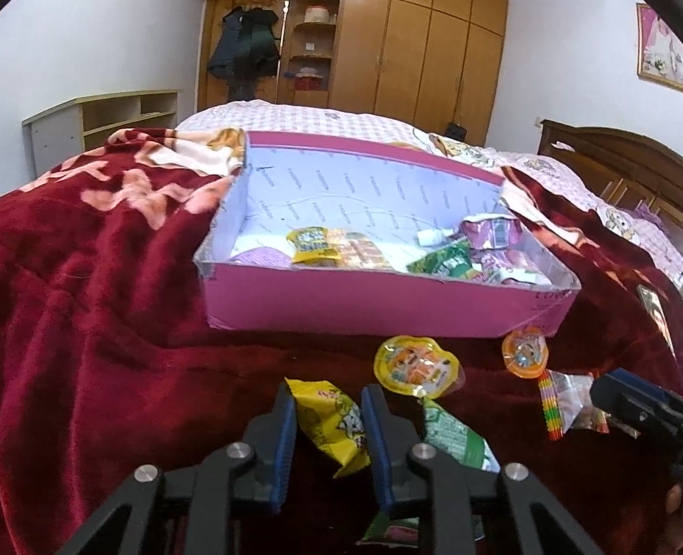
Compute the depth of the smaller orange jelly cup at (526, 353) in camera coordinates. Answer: 7 in
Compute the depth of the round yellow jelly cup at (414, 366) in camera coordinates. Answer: 6 in
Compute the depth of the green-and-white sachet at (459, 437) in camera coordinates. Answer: 4 in
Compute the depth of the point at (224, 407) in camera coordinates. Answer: 5 in
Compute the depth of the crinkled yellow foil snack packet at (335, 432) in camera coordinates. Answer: 4 in
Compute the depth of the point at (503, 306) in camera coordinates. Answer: 7 in
